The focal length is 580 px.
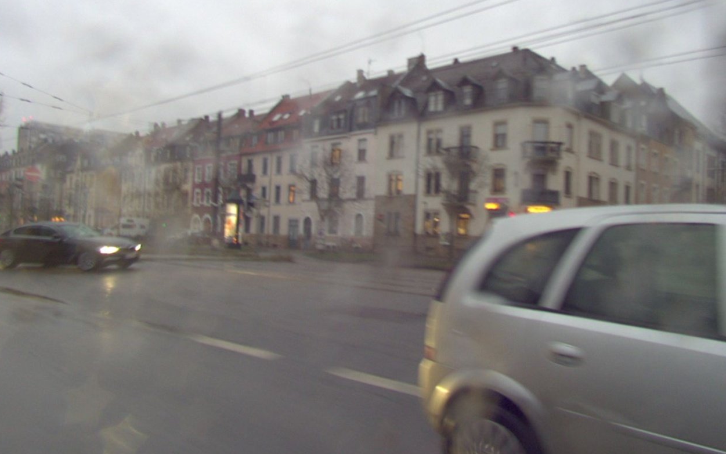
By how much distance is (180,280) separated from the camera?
15.7 metres

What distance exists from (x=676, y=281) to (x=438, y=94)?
4832 centimetres

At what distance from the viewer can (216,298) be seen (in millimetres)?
12295

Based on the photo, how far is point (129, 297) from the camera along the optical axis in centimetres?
1223

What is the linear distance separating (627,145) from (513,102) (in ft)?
51.2

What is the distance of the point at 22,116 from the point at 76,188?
130 inches

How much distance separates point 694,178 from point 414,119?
3832cm

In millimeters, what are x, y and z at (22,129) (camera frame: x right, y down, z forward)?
(-13348, -3755, 22952)

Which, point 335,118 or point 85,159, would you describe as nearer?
point 85,159

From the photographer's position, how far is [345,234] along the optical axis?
56.5m

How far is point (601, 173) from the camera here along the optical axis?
48.0 m

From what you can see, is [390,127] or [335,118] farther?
[335,118]

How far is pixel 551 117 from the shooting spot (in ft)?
142

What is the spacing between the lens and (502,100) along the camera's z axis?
44.7 metres

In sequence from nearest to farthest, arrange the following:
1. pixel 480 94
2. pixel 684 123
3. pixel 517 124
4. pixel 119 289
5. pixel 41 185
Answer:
pixel 119 289 < pixel 41 185 < pixel 517 124 < pixel 480 94 < pixel 684 123

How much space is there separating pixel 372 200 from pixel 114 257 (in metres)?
36.8

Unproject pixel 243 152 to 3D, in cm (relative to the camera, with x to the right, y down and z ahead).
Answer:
(-1436, -869, 6988)

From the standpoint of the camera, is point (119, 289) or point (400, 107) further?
point (400, 107)

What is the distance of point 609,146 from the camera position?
49678 millimetres

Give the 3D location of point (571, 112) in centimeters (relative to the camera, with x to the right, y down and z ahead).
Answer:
(1619, -860, 4432)

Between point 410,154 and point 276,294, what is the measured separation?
39.2 metres

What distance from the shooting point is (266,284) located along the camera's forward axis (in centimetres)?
1480

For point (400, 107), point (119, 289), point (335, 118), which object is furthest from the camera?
point (335, 118)
